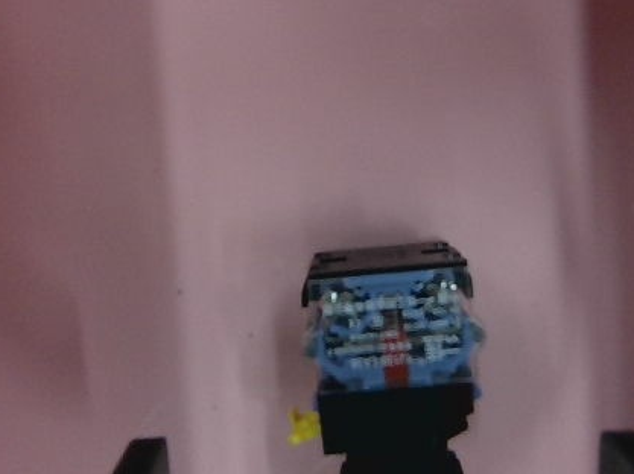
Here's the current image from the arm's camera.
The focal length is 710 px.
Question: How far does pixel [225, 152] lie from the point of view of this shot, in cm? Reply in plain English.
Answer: Its depth is about 16.5 cm.

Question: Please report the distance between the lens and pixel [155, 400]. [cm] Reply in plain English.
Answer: Roughly 17.8 cm.

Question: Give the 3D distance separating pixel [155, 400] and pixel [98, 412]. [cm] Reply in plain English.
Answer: Roughly 1.5 cm.

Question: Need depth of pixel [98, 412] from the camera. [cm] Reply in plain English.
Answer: Approximately 17.9 cm.

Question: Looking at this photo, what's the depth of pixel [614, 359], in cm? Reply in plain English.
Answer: Maybe 17.2 cm.

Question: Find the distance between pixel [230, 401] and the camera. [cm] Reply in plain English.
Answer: About 17.8 cm.

